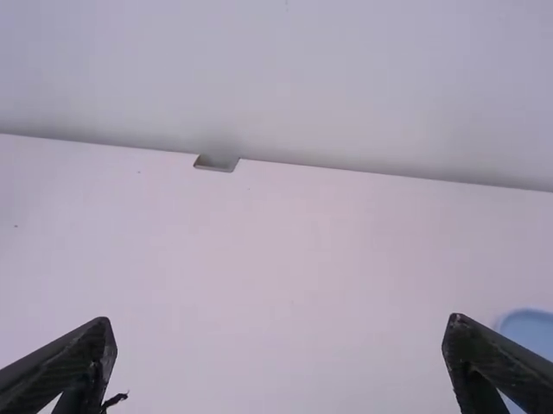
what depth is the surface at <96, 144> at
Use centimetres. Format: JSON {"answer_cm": 56.8}
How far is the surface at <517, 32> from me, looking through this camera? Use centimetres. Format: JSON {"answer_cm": 31.7}
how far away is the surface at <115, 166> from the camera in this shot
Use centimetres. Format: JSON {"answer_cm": 52.1}
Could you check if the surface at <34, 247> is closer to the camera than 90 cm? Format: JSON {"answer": true}
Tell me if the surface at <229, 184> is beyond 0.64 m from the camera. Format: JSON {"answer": false}
